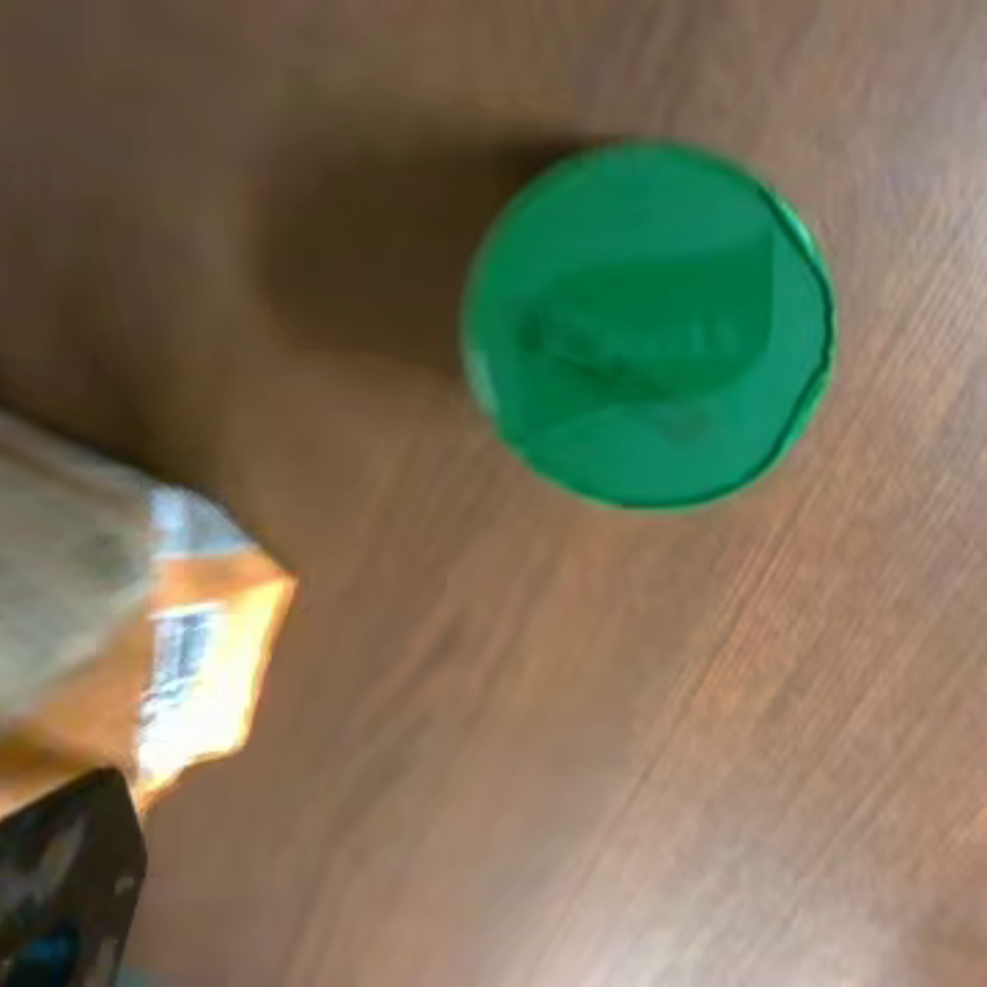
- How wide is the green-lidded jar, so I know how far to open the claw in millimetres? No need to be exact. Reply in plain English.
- The width across the green-lidded jar works out to 65 mm.
